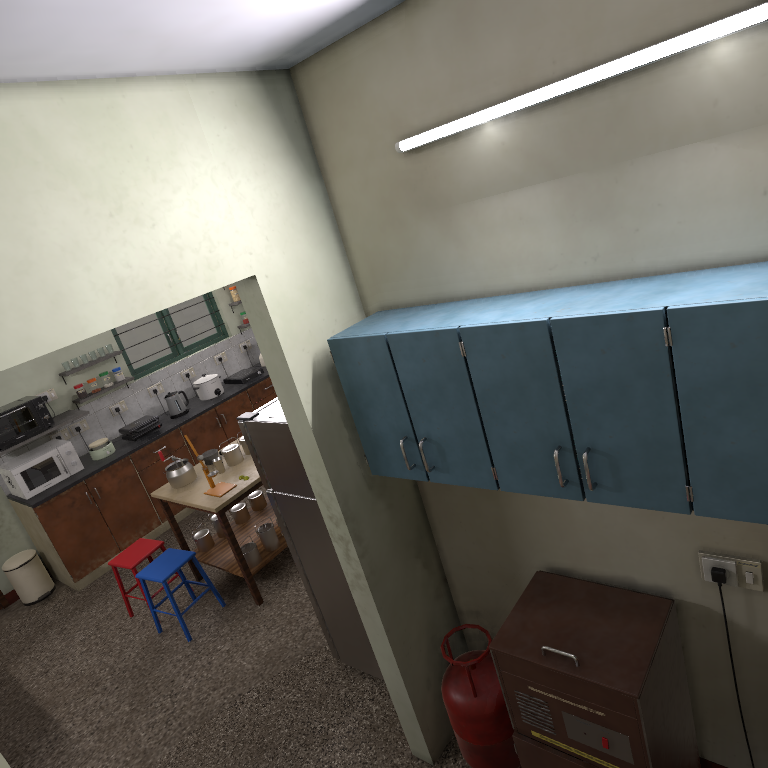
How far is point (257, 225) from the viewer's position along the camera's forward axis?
1.70 m

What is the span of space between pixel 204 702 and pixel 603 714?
2265 millimetres

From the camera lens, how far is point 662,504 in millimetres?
1337

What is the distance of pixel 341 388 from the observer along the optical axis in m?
1.95

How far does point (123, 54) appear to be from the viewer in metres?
1.25

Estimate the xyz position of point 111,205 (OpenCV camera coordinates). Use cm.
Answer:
(-65.9, -43.1, 137.2)

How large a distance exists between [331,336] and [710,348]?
3.763ft

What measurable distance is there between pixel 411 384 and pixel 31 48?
1.15 meters

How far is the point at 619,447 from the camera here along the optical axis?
1.34 m

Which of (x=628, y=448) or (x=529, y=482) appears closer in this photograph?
(x=628, y=448)

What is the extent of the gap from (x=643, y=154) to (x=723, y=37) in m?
0.25

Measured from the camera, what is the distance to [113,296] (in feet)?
4.50

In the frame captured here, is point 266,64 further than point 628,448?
Yes

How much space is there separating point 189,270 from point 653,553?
159.4cm

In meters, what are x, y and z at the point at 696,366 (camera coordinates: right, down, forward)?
(0.638, -0.036, 1.159)

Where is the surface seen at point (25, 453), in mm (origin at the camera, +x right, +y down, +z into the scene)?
(-2901, 562, 4594)

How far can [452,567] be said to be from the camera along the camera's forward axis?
2351mm

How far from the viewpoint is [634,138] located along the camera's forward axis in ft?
4.26

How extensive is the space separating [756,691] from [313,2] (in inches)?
89.00

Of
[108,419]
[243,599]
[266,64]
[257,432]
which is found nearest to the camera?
[266,64]

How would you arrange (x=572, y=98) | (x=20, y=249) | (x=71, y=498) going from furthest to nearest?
(x=71, y=498) > (x=572, y=98) > (x=20, y=249)

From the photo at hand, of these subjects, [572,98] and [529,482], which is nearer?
[572,98]

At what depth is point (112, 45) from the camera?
3.887 feet
